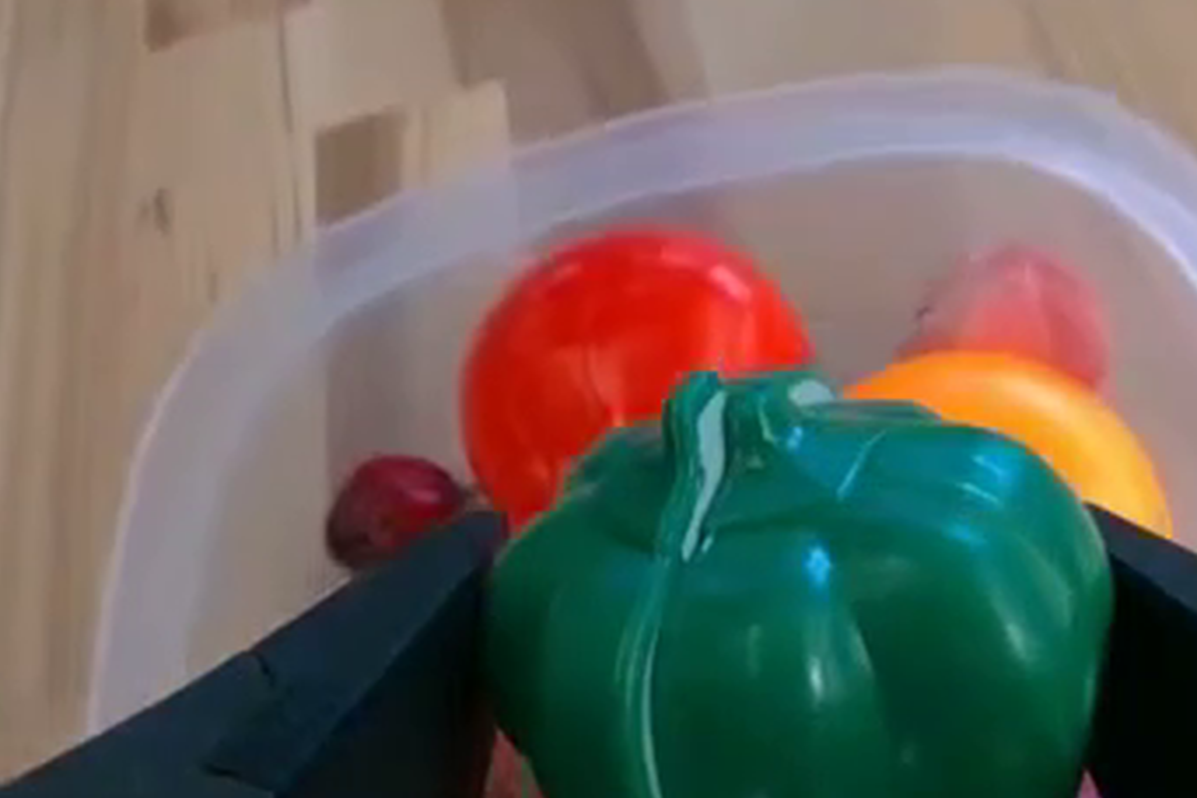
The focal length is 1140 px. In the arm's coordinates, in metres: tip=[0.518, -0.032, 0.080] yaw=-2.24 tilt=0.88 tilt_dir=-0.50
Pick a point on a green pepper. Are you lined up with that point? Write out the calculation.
Green pepper: at (792, 656)
Where the gripper would land if lowered straight down: (792, 557)
Gap right in the image ≈ 0.003 m
Gap up in the image ≈ -0.017 m
Image right, in the arm's axes = (cos(yaw), sin(yaw)) = (cos(-2.24), sin(-2.24)) = (-0.620, -0.784)
Image up, in the arm's axes = (-sin(yaw), cos(yaw)) = (0.784, -0.620)
Move = gap right × image right + gap up × image up = 0.003 × (-0.620, -0.784) + (-0.017) × (0.784, -0.620) = (-0.015, 0.008) m
New position = tip + move = (0.518, -0.032) + (-0.015, 0.008) = (0.503, -0.024) m
Distance to move = √((-0.015)² + 0.008²) = 0.017 m
Lined up (within 0.02 m)? 0.017 < 0.02, so yes
